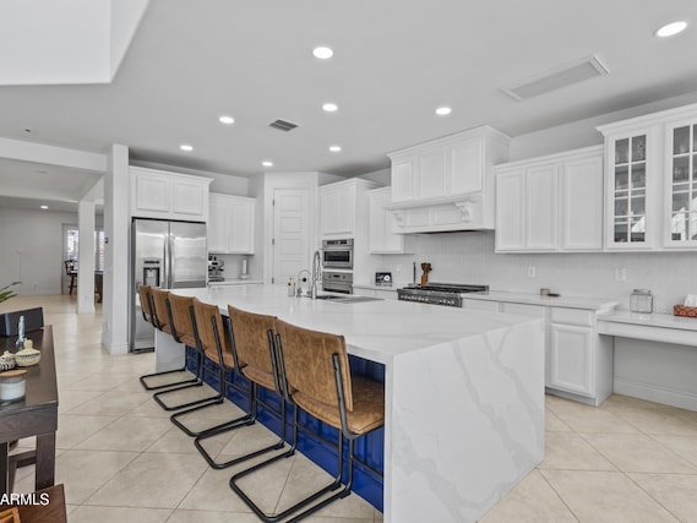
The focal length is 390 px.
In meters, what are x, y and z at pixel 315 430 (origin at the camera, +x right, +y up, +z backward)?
(-0.19, -0.99, -2.28)

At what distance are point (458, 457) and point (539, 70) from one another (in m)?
2.66

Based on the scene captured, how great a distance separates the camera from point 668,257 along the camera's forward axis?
322 centimetres

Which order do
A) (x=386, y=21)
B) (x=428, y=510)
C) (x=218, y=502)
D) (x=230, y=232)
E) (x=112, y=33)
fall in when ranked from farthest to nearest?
(x=230, y=232), (x=112, y=33), (x=386, y=21), (x=218, y=502), (x=428, y=510)

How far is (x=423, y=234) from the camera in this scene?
5.15m

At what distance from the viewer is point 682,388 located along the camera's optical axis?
318cm

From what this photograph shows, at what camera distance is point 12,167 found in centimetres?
587

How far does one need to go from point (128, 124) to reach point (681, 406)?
18.8 feet

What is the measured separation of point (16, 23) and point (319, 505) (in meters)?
4.26

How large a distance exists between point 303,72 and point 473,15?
1.27 meters

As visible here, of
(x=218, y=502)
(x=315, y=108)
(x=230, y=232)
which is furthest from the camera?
(x=230, y=232)

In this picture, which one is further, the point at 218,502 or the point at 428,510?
the point at 218,502

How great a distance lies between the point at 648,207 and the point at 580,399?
1680 mm

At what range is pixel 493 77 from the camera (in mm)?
2941

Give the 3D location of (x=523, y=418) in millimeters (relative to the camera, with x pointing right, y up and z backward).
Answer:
(947, -847, -2086)

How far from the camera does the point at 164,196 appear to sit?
205 inches

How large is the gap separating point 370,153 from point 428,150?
0.89 m

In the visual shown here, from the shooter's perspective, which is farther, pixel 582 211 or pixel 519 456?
pixel 582 211

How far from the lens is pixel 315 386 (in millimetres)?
1616

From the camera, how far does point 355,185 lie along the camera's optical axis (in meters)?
5.49

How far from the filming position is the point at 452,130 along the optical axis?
161 inches

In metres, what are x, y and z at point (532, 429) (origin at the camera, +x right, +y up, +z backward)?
(1.04, -0.95, -2.18)

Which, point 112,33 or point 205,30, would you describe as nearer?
point 205,30
